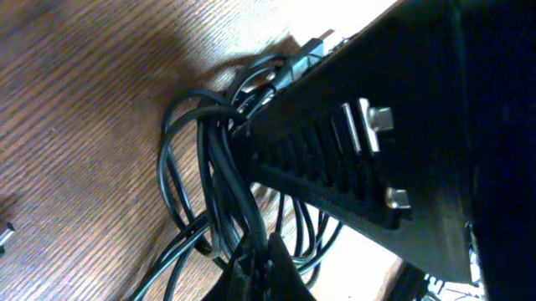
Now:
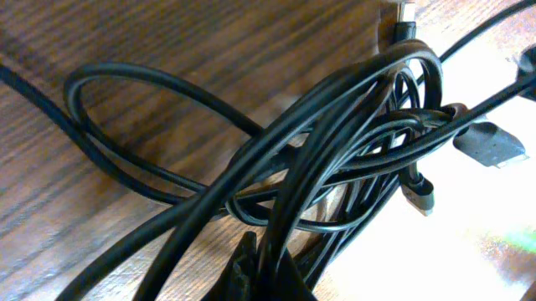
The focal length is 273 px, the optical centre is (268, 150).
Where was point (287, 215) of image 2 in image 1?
moved
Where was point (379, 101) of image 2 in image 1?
moved
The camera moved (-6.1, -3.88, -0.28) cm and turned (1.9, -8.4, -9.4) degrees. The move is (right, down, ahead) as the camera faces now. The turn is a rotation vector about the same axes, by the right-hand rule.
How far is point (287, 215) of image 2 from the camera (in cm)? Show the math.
In image 1: it moved, so can't triangulate
Depth by eye: about 7.4 cm
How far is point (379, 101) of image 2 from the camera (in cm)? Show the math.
In image 1: it moved, so can't triangulate
Depth by eye: about 7.9 cm
